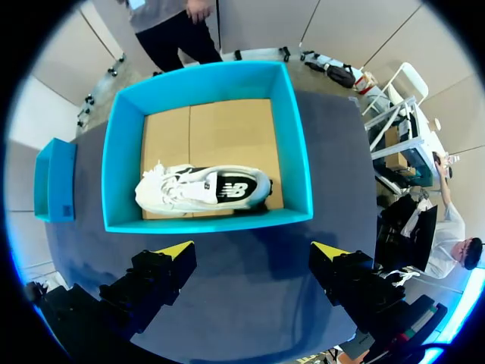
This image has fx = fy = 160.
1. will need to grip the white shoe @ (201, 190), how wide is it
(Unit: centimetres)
7.6
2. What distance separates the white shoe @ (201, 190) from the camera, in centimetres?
25.1
